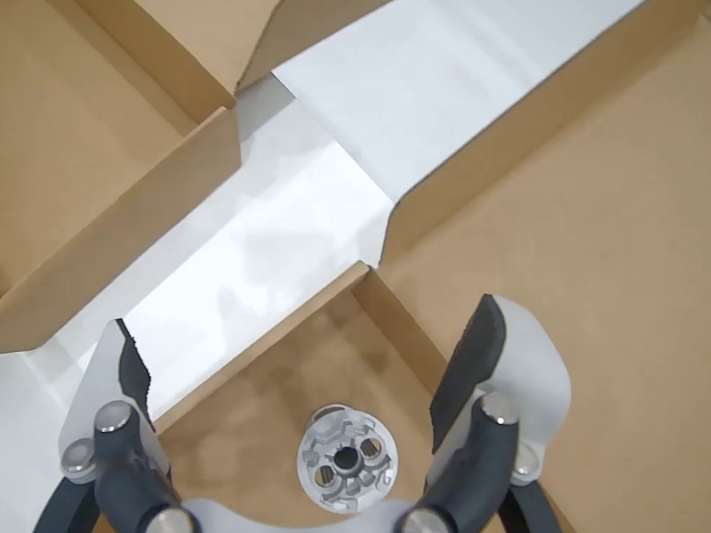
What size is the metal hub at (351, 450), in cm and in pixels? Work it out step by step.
Real span ≈ 5.7 cm
Endpoints: (328, 510), (366, 414)
Apparent span = sqrt((366 - 328)^2 + (510 - 414)^2) = 103 px
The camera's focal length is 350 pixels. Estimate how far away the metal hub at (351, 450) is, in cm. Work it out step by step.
Distance = focal length * real span / apparent span = 350 * 5.7 / 103 = 19.4 cm
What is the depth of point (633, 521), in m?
0.18
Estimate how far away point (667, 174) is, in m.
0.15
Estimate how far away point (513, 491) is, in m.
0.08
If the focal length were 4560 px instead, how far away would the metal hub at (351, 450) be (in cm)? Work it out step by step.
Distance = focal length * real span / apparent span = 4560 * 5.7 / 103 = 252.3 cm
